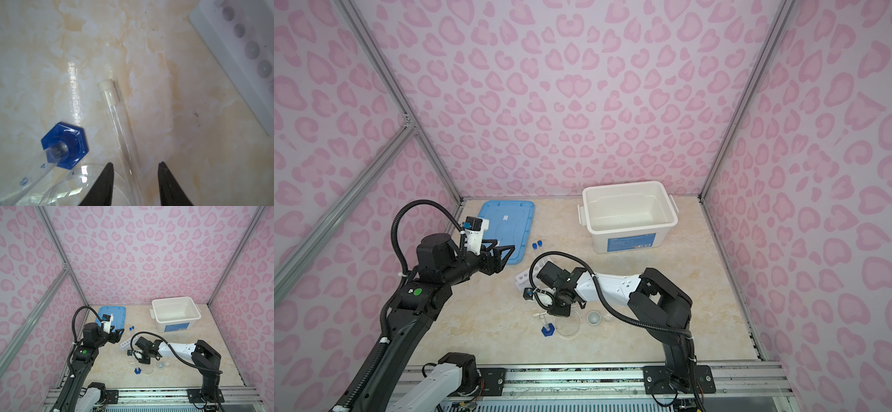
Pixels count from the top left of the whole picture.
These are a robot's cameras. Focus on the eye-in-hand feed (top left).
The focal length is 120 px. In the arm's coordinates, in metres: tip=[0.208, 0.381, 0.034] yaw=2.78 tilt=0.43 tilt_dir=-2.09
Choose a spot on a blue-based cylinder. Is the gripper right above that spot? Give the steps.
Blue-based cylinder: pixel (67, 142)
Where the gripper would land: (132, 153)
Offset right in the image ≈ -0.060 m
Offset up in the image ≈ 0.016 m
Image right, in the arm's axes = (cos(yaw), sin(yaw)) = (cos(2.78), sin(2.78)) = (-0.935, 0.354)
Image up, in the arm's axes = (-sin(yaw), cos(yaw)) = (-0.354, -0.935)
Move = offset right × image right + offset up × image up = -0.060 × (-0.935, 0.354) + 0.016 × (-0.354, -0.935) = (0.050, -0.036) m
Target = tip + move = (0.208, 0.381) + (0.050, -0.036) = (0.258, 0.345) m
Distance to move = √(0.050² + (-0.036)²) = 0.062 m
Lined up (within 0.02 m)? 0.062 ≥ 0.02, so no
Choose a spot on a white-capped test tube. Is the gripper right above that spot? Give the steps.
White-capped test tube: pixel (121, 121)
Where the gripper would land: (132, 153)
Offset right in the image ≈ -0.011 m
Offset up in the image ≈ 0.031 m
Image right, in the arm's axes = (cos(yaw), sin(yaw)) = (cos(2.78), sin(2.78)) = (-0.935, 0.354)
Image up, in the arm's axes = (-sin(yaw), cos(yaw)) = (-0.354, -0.935)
Move = offset right × image right + offset up × image up = -0.011 × (-0.935, 0.354) + 0.031 × (-0.354, -0.935) = (-0.001, -0.033) m
Target = tip + move = (0.208, 0.381) + (-0.001, -0.033) = (0.207, 0.348) m
Distance to move = √((-0.001)² + (-0.033)²) = 0.033 m
Lined up (within 0.02 m)? 0.033 ≥ 0.02, so no
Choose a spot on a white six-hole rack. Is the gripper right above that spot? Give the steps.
White six-hole rack: pixel (249, 53)
Where the gripper would land: (132, 153)
Offset right in the image ≈ 0.105 m
Offset up in the image ≈ 0.091 m
Image right, in the arm's axes = (cos(yaw), sin(yaw)) = (cos(2.78), sin(2.78)) = (-0.935, 0.354)
Image up, in the arm's axes = (-sin(yaw), cos(yaw)) = (-0.354, -0.935)
Move = offset right × image right + offset up × image up = 0.105 × (-0.935, 0.354) + 0.091 × (-0.354, -0.935) = (-0.130, -0.048) m
Target = tip + move = (0.208, 0.381) + (-0.130, -0.048) = (0.078, 0.333) m
Distance to move = √((-0.130)² + (-0.048)²) = 0.139 m
Lined up (within 0.02 m)? 0.139 ≥ 0.02, so no
